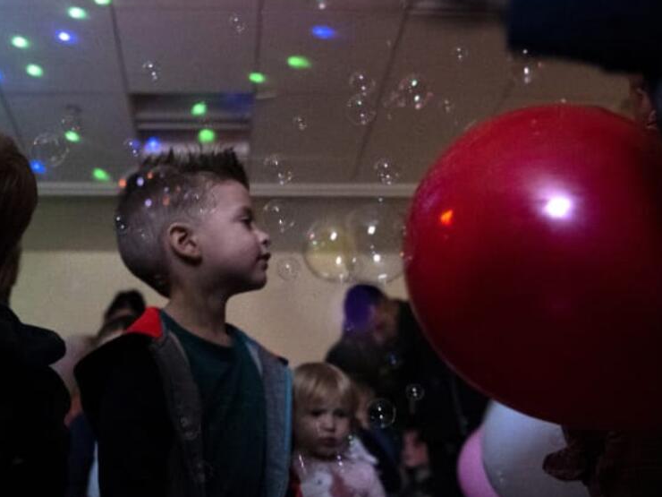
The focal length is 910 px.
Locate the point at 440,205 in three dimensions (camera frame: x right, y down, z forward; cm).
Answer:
(9, -4, 80)

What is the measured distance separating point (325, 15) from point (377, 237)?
39.8 inches

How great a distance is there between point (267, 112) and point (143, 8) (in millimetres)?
902

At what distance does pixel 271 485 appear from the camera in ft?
4.38

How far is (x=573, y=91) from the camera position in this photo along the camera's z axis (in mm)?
3825

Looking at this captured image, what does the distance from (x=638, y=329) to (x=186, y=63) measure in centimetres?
303

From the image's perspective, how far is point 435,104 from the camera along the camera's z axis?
3.93 m

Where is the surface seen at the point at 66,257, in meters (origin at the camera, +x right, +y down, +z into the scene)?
(-1.40, 0.05, 4.74)

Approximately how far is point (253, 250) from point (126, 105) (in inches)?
100

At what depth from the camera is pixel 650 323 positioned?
2.30ft

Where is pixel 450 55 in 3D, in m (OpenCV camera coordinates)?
(0.45, -0.73, 3.51)

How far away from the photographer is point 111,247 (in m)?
4.78

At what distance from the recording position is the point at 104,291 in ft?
15.5

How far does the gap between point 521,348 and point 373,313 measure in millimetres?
2202

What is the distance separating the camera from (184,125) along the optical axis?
4.02 m

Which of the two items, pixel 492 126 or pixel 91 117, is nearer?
pixel 492 126

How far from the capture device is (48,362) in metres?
1.03

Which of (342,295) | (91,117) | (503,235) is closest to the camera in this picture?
(503,235)

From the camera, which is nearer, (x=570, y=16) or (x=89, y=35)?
(x=570, y=16)

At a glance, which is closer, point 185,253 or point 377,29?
point 185,253

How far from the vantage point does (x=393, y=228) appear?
8.59 ft

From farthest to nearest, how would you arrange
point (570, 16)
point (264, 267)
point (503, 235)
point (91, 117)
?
1. point (91, 117)
2. point (264, 267)
3. point (503, 235)
4. point (570, 16)

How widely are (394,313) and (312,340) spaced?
169cm
